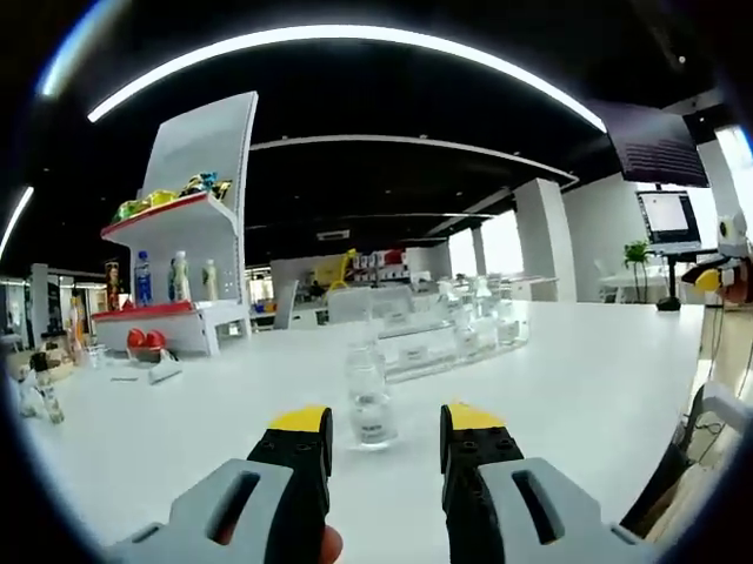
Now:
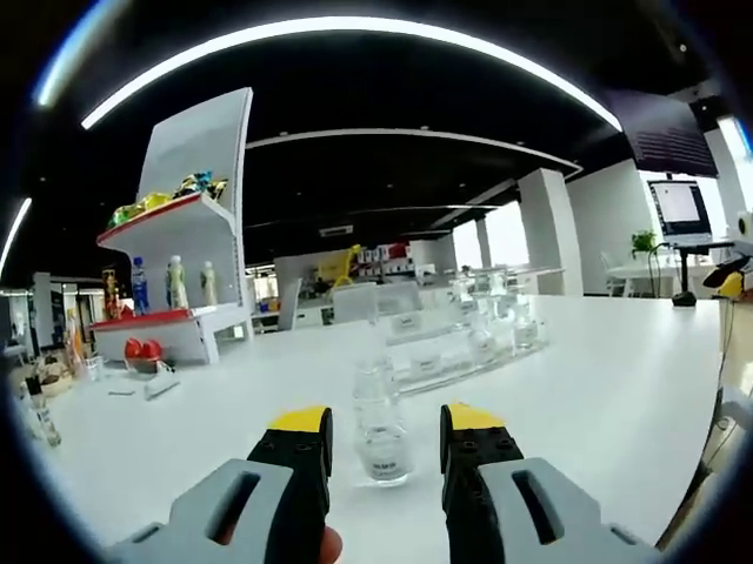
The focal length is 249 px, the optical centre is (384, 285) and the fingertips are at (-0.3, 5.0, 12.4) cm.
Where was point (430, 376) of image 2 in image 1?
[417, 366]
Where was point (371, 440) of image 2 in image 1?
[361, 409]
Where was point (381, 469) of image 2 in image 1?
[369, 431]
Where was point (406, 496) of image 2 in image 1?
[393, 459]
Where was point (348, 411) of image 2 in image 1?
[341, 386]
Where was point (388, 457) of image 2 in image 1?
[374, 419]
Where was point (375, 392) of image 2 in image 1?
[364, 362]
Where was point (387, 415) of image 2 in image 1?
[375, 385]
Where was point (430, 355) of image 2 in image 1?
[416, 346]
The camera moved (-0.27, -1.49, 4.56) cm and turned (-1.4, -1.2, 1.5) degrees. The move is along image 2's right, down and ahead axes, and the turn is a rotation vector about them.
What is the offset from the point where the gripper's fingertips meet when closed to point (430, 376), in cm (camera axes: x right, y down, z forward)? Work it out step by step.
Same point in image 1: (417, 366)
Lens distortion: too large to triangulate
Depth ≈ 34.9 cm
Right of the camera ≈ 6.8 cm
Down from the camera ≈ 13.5 cm
Offset = (right, down, depth) − fingertips = (6.8, 13.5, 34.9) − (-0.3, 5.0, 12.4) = (7.1, 8.5, 22.5) cm
Between the fingers? no
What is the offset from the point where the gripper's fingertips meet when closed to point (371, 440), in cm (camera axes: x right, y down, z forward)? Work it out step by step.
Same point in image 1: (361, 409)
Lens distortion: too large to triangulate
Depth ≈ 16.5 cm
Right of the camera ≈ -1.0 cm
Down from the camera ≈ 11.9 cm
Offset = (right, down, depth) − fingertips = (-1.0, 11.9, 16.5) − (-0.3, 5.0, 12.4) = (-0.7, 6.9, 4.1) cm
Between the fingers? no
